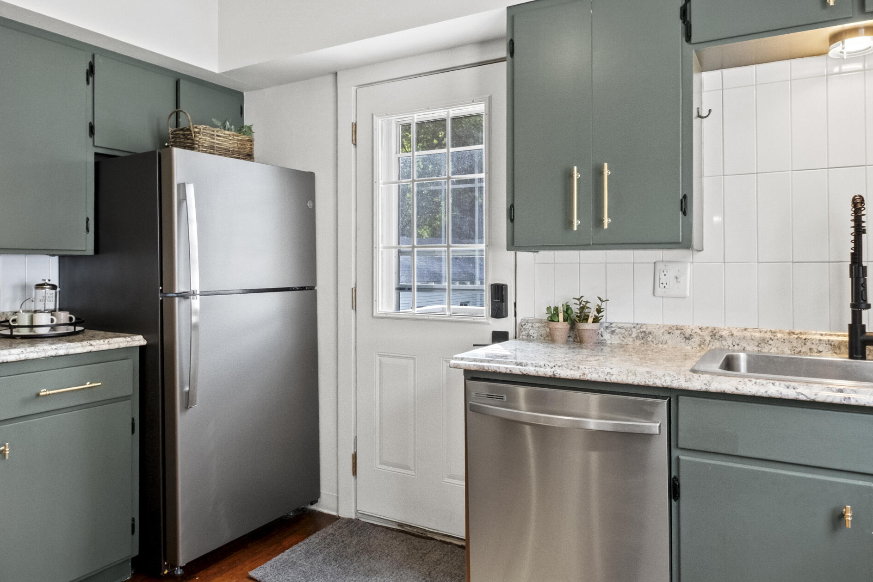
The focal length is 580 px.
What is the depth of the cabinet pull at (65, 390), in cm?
212.4
